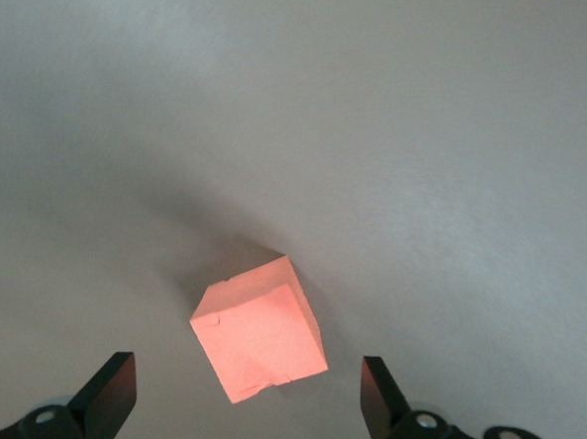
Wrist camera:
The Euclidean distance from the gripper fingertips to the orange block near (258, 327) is 5 centimeters.
